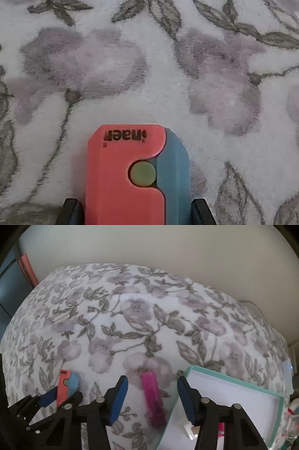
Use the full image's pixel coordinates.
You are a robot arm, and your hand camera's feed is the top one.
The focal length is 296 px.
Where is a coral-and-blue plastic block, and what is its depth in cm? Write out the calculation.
Location: (138, 216)
Endpoints: (84, 213), (191, 210)
Apparent span = √((191 - 84)² + (213 - 210)²) = 107 px
Physical span ≈ 4.2 cm
Depth = focal length · physical span / apparent span = 296 · 4.2 / 107 = 11.6 cm
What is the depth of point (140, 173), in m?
0.113
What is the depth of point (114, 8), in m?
0.165
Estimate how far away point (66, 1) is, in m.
0.163
